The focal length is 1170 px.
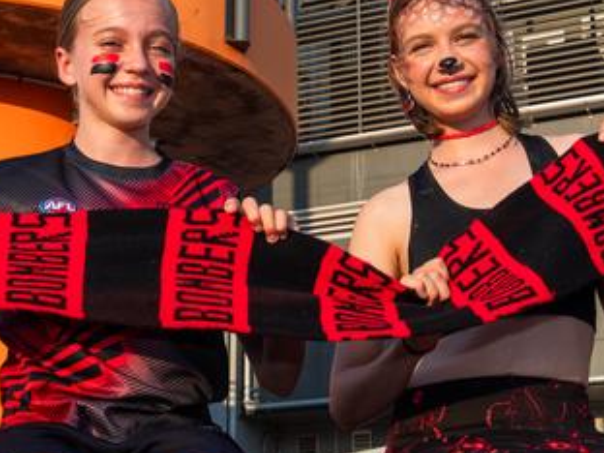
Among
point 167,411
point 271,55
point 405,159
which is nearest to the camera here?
point 167,411

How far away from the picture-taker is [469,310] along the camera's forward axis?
2.80 metres

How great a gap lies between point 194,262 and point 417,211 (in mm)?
631

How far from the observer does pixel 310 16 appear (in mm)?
19306

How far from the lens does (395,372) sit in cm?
282

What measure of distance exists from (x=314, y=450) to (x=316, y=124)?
5175 mm

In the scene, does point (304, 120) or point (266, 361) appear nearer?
point (266, 361)

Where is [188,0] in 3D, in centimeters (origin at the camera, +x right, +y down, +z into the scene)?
(-76, -151, 794)

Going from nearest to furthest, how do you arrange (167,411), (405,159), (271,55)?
(167,411) → (271,55) → (405,159)

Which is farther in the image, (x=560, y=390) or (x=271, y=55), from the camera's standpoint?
(x=271, y=55)

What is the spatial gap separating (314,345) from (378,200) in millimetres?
13515

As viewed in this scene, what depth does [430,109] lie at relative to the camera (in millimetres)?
3201

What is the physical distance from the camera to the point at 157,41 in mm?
3159

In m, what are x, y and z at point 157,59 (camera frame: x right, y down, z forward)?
(-0.39, -0.45, 3.16)

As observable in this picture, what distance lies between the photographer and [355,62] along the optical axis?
61.9ft

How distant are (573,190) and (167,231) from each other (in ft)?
3.43

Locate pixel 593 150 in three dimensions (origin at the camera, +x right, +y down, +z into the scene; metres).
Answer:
(0.77, -0.20, 3.07)

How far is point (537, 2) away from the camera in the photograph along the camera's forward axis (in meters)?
18.0

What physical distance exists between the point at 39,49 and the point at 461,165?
17.1 ft

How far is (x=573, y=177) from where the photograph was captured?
3.03 meters

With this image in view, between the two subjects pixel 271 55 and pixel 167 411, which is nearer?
pixel 167 411

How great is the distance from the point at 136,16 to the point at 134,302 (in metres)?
0.79

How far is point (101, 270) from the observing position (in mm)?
2879
